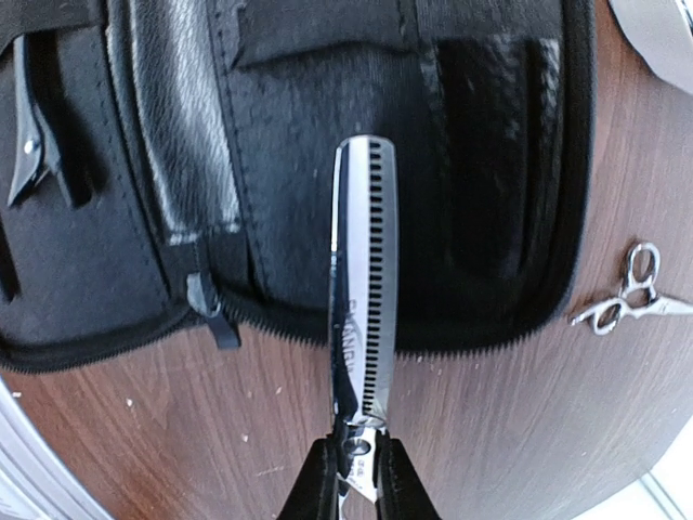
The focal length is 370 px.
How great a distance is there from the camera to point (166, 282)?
0.103m

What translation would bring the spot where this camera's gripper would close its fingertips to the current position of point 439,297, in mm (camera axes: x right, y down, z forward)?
(24, -43, 15)

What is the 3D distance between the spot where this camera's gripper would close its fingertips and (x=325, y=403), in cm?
6.1

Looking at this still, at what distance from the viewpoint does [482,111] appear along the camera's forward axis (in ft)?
0.282

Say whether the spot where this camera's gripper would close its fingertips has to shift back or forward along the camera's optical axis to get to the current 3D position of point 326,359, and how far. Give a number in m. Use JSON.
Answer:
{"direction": "forward", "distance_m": 0.048}

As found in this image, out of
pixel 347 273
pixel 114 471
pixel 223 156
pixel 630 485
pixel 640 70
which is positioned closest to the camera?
pixel 347 273

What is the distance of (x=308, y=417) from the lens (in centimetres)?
15.3

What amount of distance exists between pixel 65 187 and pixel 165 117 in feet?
0.108

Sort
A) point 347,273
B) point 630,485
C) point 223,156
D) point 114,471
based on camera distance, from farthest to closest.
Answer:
point 630,485
point 114,471
point 223,156
point 347,273

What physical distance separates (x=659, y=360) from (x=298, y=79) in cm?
32.9

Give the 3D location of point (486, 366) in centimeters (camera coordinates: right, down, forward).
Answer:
(6.5, 5.2, 16.3)

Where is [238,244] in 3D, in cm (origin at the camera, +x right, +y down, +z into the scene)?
(-3.3, -0.4, 10.3)

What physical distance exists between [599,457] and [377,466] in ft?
1.185

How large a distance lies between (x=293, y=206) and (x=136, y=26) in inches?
2.66

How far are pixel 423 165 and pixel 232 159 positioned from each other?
2.03 inches

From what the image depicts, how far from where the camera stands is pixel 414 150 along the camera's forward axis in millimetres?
95

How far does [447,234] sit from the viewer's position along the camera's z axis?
0.336 feet

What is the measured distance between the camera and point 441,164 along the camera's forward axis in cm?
9.5

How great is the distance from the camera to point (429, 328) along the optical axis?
0.107 metres

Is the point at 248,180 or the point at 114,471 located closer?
the point at 248,180

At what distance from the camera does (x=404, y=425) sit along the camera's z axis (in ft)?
0.555

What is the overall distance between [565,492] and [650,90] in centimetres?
40.1

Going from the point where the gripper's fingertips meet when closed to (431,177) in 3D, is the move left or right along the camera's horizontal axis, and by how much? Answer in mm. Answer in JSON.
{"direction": "right", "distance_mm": 20}

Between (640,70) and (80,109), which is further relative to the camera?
(640,70)

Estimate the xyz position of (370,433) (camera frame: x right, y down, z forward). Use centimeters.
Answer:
(0.4, 4.2, 8.0)

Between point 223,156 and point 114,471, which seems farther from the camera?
point 114,471

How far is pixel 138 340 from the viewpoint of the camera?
0.105m
